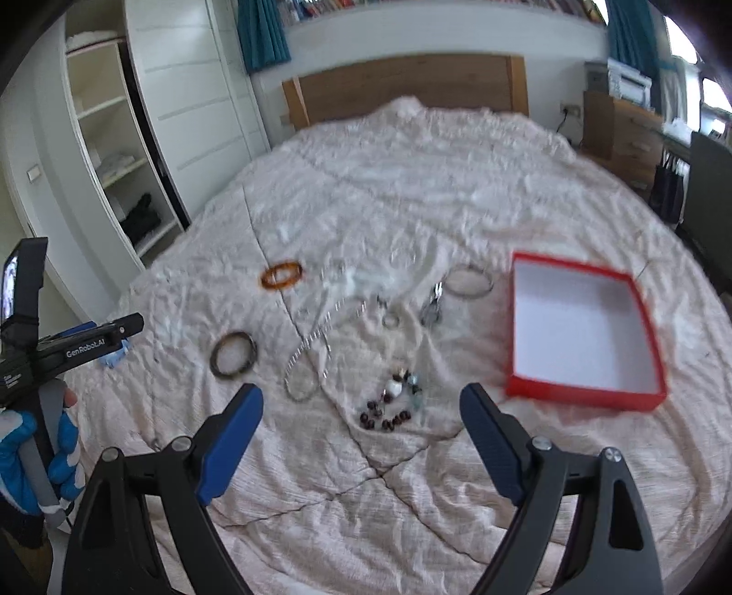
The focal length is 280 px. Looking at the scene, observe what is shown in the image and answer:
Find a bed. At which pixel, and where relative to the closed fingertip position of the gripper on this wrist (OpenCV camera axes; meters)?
(412,183), offset (0.128, -0.354, 0.529)

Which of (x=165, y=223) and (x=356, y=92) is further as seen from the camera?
(x=356, y=92)

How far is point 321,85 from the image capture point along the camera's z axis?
1.392 m

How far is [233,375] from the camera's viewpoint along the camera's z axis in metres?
0.339

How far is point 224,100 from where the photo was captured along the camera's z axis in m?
1.211

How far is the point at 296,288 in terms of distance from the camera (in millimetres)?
436

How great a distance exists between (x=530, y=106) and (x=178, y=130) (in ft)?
6.701

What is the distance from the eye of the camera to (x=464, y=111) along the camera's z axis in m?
1.105

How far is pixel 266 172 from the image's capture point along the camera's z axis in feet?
3.328

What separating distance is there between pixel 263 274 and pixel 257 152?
64.36 inches

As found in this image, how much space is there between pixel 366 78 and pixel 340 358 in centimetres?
179.4

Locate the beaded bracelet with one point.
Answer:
(390, 409)

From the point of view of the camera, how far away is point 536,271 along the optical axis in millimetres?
342

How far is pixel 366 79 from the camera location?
1.326 metres

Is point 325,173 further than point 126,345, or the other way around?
point 325,173

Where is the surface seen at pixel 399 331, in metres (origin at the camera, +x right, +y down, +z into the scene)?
(0.044, 0.027, 0.333)

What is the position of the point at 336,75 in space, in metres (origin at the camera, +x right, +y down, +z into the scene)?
(-0.161, -1.488, 1.330)

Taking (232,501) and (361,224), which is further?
(361,224)

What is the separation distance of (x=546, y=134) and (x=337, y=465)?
1434mm

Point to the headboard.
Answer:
(403, 86)
